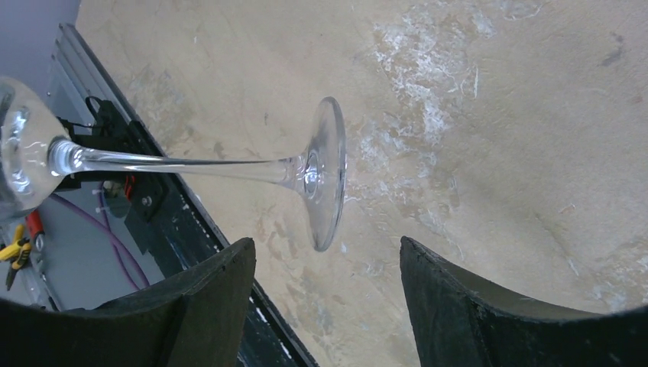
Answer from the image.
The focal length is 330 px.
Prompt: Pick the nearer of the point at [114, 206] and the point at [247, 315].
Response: point at [247, 315]

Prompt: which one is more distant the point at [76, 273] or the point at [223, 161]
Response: point at [76, 273]

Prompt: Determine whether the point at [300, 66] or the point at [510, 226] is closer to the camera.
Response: point at [510, 226]

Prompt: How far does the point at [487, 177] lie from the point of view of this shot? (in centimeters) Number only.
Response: 23.2

